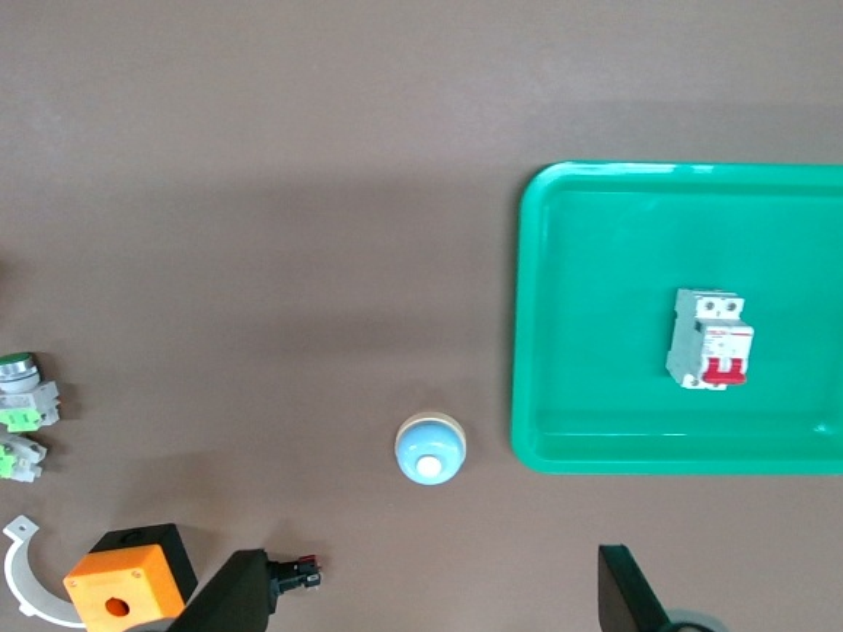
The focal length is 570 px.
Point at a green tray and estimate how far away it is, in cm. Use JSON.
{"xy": [583, 423], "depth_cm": 51.3}
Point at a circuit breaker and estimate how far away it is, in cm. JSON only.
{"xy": [709, 340], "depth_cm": 41.9}
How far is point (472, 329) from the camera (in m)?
0.48
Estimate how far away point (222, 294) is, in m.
0.47
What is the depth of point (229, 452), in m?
0.52
